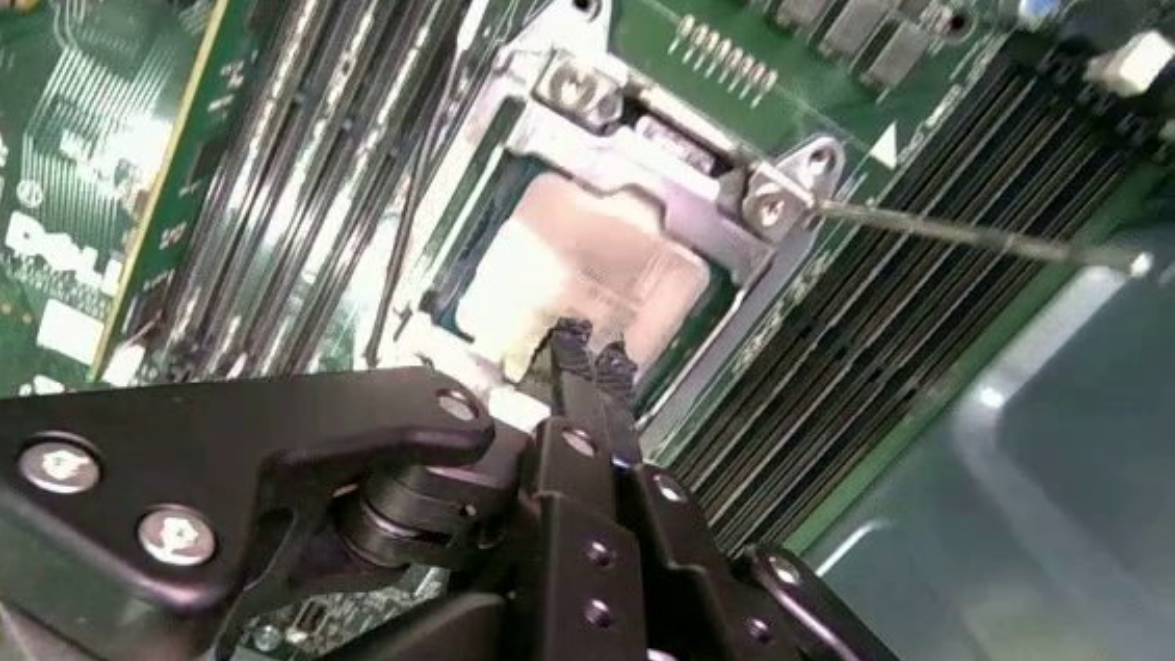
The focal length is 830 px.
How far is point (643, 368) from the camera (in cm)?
18.2
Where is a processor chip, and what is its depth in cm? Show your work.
Location: (577, 252)
Opposite edges: (498, 235), (664, 346)
Span in the image = √((664 − 498)² + (346 − 235)²) = 200 px
True span ≈ 4.3 cm
Depth = focal length × true span ÷ span in the image = 830 × 4.3 ÷ 200 = 17.8 cm
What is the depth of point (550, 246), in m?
0.168
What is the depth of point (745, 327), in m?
0.182
